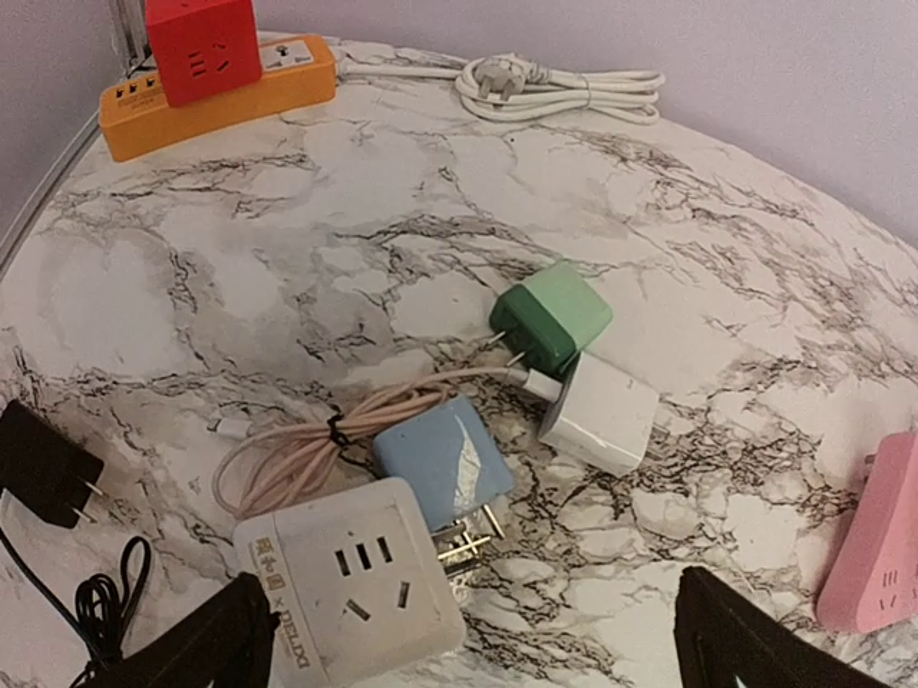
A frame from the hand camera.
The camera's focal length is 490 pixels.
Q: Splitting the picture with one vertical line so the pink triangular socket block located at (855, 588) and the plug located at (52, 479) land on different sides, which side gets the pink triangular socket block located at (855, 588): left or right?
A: right
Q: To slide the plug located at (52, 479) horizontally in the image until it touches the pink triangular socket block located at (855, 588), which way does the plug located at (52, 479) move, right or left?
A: right
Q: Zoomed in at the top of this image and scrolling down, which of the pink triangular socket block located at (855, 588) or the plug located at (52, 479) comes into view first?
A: the plug
